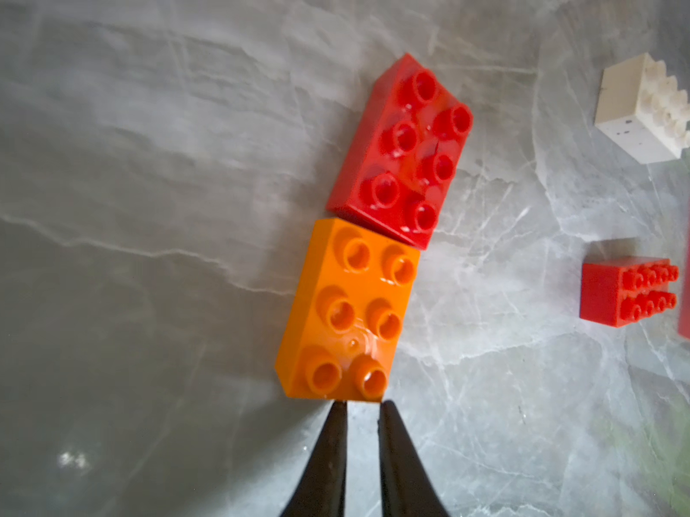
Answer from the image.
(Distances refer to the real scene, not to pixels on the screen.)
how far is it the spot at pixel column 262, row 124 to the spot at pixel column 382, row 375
0.080 m
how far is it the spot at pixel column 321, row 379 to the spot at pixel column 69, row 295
0.066 m
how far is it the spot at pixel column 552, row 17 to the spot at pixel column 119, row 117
0.189 m
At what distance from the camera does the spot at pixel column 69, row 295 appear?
0.076 m
